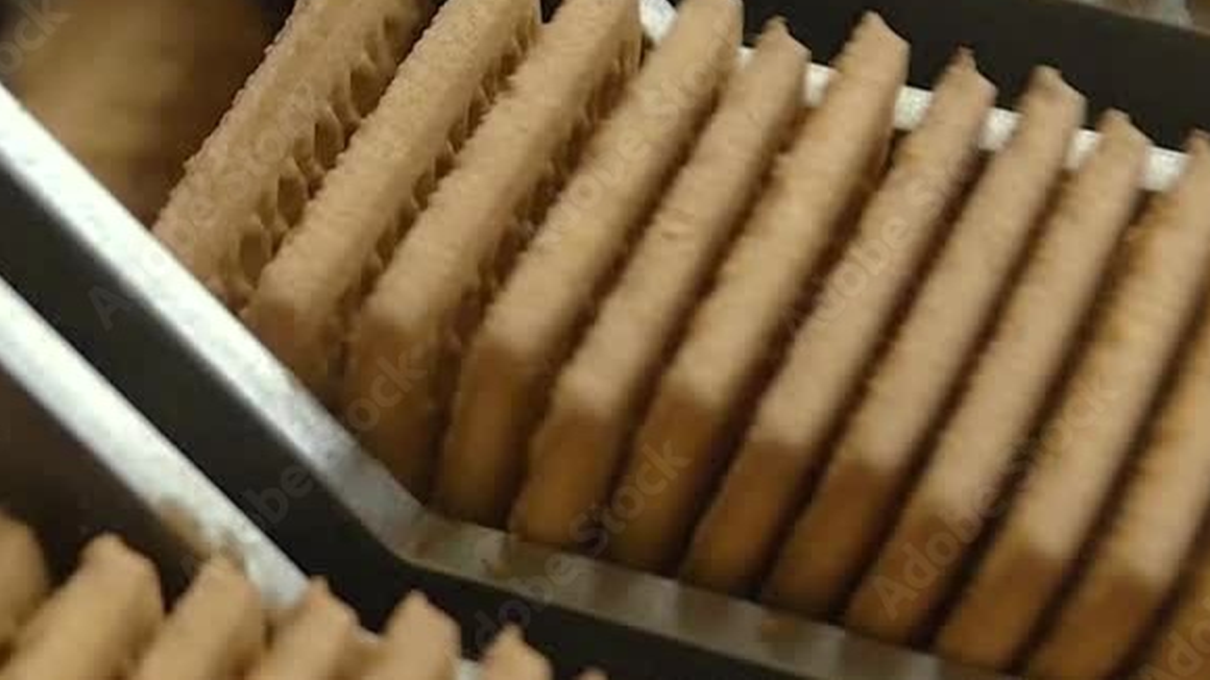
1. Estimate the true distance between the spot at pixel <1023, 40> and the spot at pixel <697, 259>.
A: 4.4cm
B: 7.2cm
B
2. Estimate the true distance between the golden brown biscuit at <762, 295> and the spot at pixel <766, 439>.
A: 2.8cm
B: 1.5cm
B
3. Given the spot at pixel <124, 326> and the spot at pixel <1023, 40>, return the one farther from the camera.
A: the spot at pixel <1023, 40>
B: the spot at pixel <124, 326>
A
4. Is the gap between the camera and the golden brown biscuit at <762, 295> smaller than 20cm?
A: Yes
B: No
B
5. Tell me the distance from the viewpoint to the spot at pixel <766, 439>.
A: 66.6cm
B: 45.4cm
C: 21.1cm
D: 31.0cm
D
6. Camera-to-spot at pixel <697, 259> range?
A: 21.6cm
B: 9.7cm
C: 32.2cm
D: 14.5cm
C
